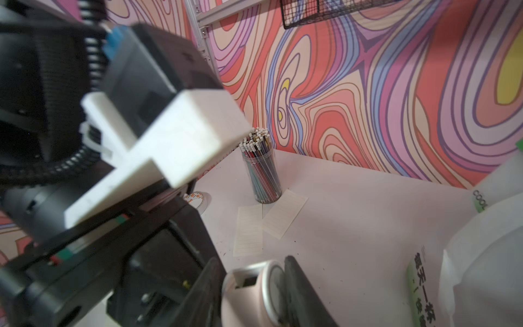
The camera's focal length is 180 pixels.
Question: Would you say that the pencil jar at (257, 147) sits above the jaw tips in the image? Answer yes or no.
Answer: yes

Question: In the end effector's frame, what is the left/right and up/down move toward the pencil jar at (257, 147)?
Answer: 6 mm right / 70 mm down

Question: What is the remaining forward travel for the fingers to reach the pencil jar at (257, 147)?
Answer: about 333 mm

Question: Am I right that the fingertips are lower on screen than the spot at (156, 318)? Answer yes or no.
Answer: no

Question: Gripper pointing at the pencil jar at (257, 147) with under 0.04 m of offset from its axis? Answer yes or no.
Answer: no

